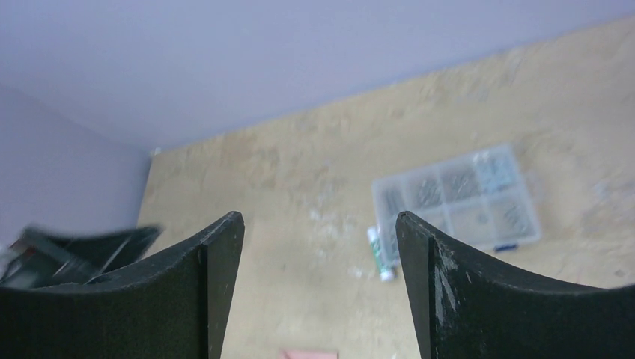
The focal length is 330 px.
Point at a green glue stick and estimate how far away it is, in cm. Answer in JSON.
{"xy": [386, 273], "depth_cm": 48.7}
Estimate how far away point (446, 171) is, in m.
0.472
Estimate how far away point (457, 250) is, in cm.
10.0
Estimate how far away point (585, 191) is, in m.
0.417
